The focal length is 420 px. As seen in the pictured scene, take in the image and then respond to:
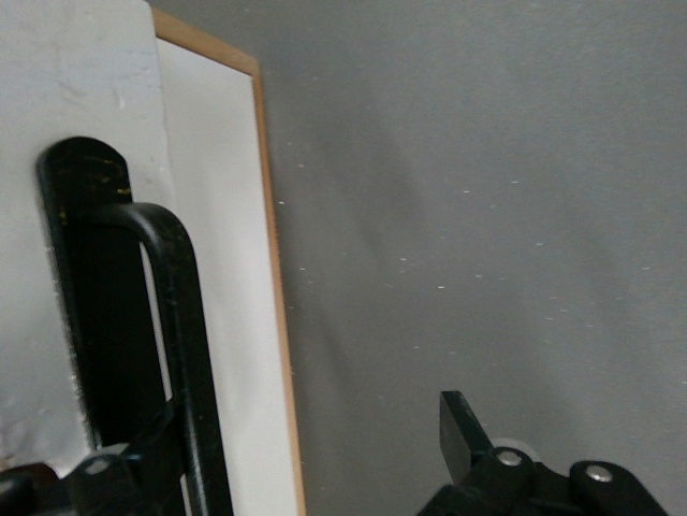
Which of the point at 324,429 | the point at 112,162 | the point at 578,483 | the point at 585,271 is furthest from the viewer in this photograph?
the point at 324,429

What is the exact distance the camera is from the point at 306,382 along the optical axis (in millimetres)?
312

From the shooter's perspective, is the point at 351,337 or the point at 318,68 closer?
the point at 318,68

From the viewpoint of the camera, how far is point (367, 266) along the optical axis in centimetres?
27.6

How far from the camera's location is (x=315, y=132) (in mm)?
270

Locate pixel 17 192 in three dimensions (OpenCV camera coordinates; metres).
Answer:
(-0.098, -0.021, 0.123)

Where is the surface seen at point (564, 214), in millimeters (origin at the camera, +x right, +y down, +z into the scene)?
(120, -27, 229)

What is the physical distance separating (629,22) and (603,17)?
0.46 inches

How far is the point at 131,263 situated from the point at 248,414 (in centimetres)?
15.2

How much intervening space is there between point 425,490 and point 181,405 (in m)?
0.233

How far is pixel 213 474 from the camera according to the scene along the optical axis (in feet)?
0.430

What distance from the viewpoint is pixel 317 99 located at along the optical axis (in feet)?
0.870

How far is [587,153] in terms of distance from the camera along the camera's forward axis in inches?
8.65

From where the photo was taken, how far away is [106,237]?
0.137 metres

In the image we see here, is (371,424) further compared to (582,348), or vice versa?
(371,424)

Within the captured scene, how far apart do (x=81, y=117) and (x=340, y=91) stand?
15.9 cm

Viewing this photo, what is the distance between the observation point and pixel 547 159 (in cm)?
22.7

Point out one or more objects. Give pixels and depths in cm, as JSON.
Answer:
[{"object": "black bar handle", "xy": [177, 321], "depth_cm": 11.9}]
